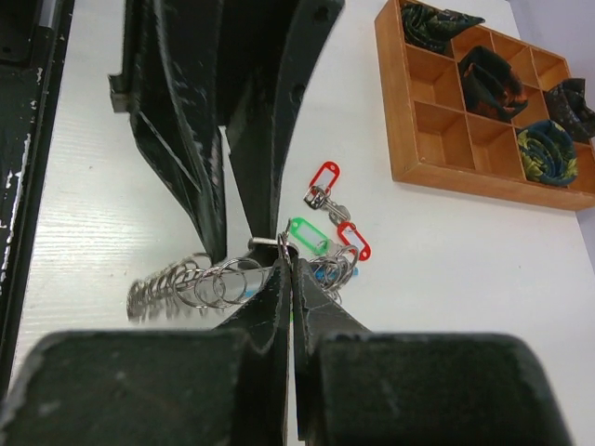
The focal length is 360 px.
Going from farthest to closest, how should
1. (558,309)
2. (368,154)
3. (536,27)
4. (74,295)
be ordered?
1. (536,27)
2. (558,309)
3. (368,154)
4. (74,295)

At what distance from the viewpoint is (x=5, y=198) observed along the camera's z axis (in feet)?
0.935

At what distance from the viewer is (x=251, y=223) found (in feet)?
0.625

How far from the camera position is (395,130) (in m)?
0.445

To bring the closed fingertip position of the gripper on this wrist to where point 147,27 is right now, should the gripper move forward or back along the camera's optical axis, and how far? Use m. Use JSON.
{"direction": "back", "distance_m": 0.020}

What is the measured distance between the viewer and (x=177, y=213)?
0.333 meters

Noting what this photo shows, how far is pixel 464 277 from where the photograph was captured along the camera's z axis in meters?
0.435

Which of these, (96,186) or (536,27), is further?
(536,27)

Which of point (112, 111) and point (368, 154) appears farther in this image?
point (368, 154)

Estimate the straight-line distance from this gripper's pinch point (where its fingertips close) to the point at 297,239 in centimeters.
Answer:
22.0

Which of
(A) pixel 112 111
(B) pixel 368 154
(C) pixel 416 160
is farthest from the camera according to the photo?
(B) pixel 368 154

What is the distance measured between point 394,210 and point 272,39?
31.3cm

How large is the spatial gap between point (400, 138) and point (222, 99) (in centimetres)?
30.7

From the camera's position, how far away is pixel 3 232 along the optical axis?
0.911 feet

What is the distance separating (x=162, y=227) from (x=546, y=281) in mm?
491

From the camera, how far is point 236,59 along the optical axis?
156 millimetres

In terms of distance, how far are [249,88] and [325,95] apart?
0.297m

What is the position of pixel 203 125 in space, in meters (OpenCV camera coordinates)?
(-0.037, -0.038, 0.141)

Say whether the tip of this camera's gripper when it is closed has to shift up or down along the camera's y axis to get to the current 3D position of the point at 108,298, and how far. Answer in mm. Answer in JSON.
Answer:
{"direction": "down", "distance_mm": 43}

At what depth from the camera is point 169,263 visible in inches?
12.50

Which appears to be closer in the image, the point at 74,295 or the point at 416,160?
the point at 74,295

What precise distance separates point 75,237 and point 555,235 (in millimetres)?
602

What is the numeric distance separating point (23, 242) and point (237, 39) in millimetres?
251

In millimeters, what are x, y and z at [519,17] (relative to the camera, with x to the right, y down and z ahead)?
(422, -394, 683)

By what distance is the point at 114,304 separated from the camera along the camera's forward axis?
0.292 metres

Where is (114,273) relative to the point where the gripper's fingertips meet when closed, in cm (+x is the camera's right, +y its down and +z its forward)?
(-14.9, 2.4, 14.9)

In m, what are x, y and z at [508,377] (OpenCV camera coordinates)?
(0.018, 0.013, 0.031)
